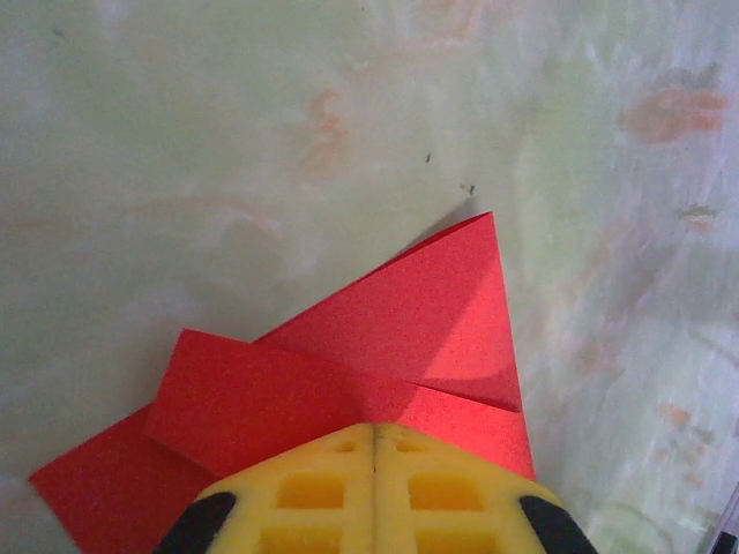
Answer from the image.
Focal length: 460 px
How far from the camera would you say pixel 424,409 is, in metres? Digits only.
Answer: 0.101
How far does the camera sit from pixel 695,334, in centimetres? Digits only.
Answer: 26.5
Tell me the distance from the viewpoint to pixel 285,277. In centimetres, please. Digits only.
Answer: 7.9
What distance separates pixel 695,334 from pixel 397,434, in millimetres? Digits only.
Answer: 261
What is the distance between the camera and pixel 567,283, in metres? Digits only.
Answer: 0.149
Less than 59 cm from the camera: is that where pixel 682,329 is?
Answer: Yep.
